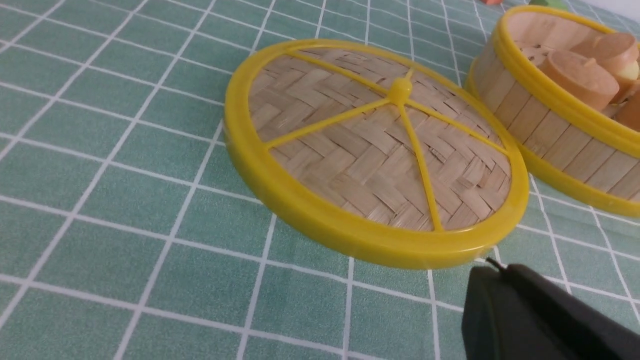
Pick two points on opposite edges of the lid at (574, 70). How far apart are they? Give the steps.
Actual span ≈ 5.9 cm
Edges: (549, 53), (612, 97)
Span in pixels = √((612 - 549)² + (97 - 53)²) = 77 px
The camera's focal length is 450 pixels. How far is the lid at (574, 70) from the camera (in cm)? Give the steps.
Distance = focal length × actual span / span in pixels = 450 × 5.9 / 77 = 34.5 cm
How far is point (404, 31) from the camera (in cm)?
46.5
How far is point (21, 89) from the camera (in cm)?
26.1
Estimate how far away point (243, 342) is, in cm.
19.8
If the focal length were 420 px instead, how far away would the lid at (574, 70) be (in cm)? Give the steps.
Distance = focal length × actual span / span in pixels = 420 × 5.9 / 77 = 32.2 cm
